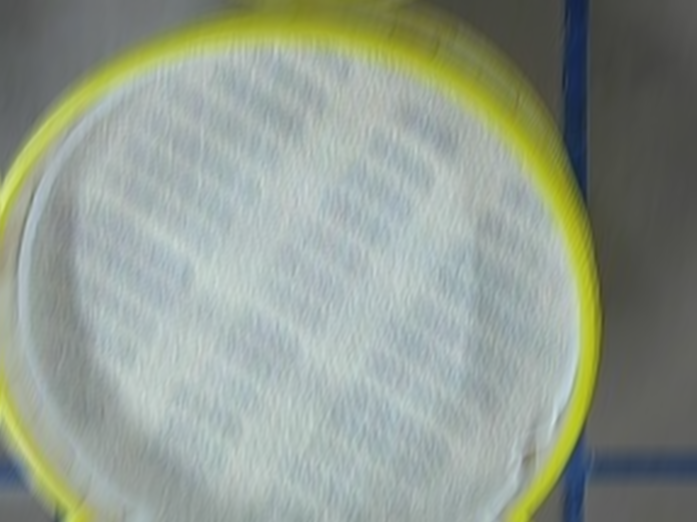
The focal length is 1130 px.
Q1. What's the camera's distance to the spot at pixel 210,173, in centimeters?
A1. ~42.4 centimeters

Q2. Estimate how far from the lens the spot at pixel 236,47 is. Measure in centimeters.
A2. ~41.0 centimeters

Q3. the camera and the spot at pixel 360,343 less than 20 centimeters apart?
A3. no

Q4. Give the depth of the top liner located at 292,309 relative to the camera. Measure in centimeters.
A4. ~43.5 centimeters

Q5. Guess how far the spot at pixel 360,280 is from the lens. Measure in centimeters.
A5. ~42.8 centimeters

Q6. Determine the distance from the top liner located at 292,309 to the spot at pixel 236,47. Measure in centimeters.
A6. ~10.0 centimeters

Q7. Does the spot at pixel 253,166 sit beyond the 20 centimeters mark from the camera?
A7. yes

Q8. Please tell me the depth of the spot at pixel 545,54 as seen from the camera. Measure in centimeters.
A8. ~47.8 centimeters

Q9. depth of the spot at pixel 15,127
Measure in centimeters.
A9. ~52.0 centimeters

